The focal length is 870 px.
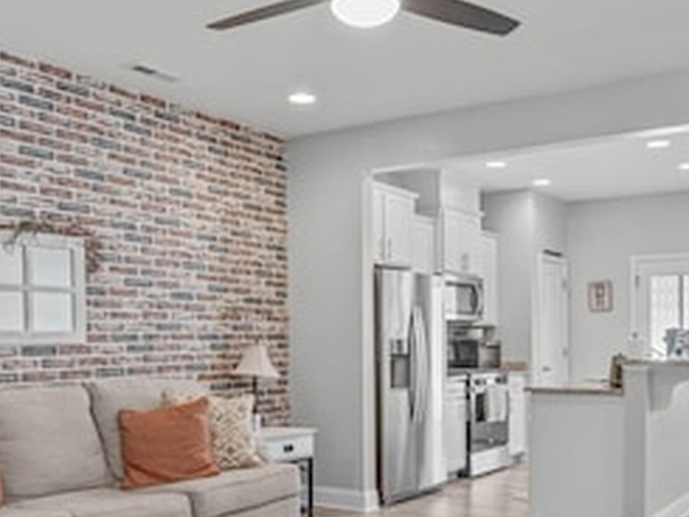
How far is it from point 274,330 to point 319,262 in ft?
1.96

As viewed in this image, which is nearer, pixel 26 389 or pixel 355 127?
pixel 26 389

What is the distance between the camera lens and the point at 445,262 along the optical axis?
748 centimetres

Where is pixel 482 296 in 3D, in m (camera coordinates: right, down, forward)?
(1.29, 0.38, 8.14)

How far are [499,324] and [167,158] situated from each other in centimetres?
411

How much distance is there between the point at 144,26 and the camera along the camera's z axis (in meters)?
4.37

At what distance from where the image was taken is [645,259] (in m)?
9.01

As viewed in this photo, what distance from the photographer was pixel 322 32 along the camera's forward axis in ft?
14.4

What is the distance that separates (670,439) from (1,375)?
4039mm

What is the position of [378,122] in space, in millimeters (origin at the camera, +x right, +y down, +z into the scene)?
(237, -927, 6156)

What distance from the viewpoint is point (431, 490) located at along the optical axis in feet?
21.7

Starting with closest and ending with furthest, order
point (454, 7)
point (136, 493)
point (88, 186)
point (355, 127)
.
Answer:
point (454, 7), point (136, 493), point (88, 186), point (355, 127)

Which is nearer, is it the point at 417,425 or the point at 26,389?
the point at 26,389

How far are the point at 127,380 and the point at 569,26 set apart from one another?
2.96m

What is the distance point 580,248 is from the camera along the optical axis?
9.43m

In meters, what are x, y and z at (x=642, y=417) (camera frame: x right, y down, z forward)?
(1.74, 0.94, 5.00)

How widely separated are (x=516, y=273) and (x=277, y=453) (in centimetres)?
399

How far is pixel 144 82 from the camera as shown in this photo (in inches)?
208

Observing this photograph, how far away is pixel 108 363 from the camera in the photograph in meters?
5.13

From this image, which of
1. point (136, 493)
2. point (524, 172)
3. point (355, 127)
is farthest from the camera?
point (524, 172)

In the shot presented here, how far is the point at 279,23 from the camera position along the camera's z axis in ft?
14.0

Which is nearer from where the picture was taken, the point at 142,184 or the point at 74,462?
the point at 74,462

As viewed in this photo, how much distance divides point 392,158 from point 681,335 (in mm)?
2659
